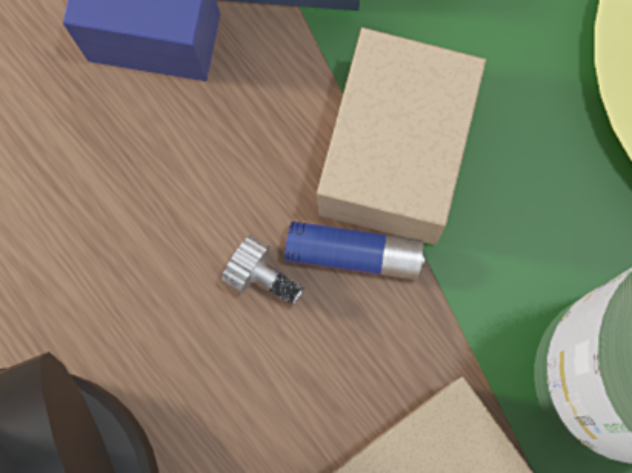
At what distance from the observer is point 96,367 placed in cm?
61.9

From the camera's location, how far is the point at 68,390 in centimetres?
52.0

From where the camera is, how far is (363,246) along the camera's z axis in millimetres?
604

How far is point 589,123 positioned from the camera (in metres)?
0.64

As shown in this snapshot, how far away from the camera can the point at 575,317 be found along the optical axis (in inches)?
20.86
